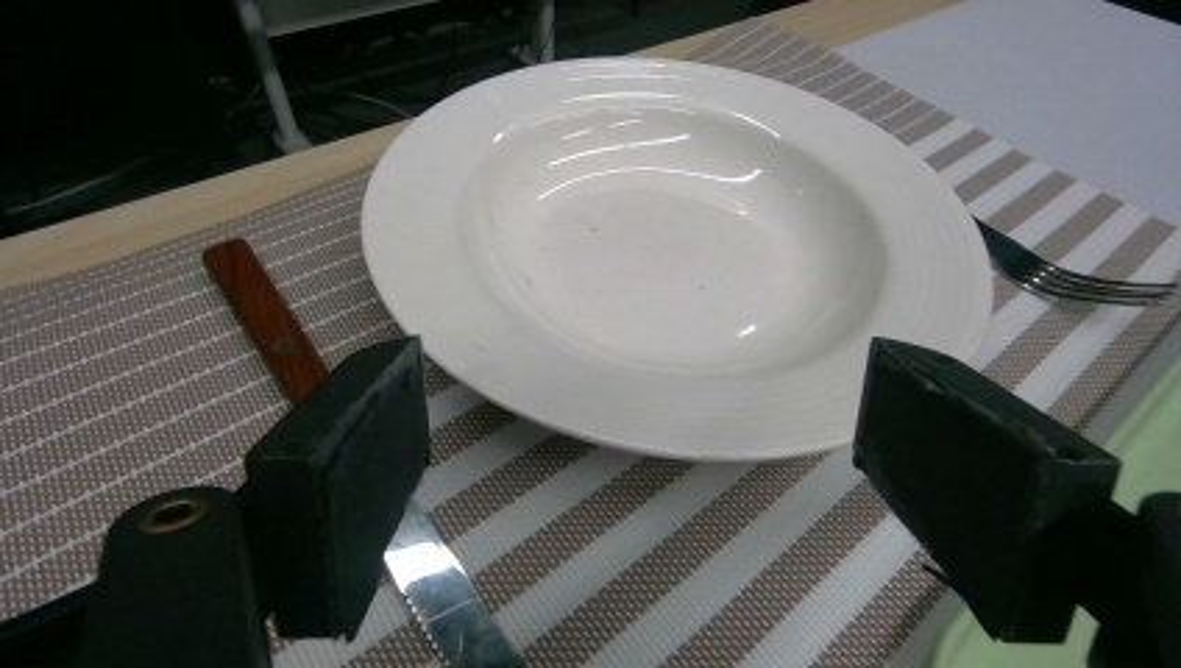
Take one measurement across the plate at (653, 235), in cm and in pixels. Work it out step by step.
Physical span: about 19.7 cm
Edge pixels: (365, 197), (985, 321)
Span in the image = sqrt((985 - 365)^2 + (321 - 197)^2) = 632 px
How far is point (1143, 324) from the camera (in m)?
0.231
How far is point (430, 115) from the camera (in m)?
0.234
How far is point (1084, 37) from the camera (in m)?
0.417
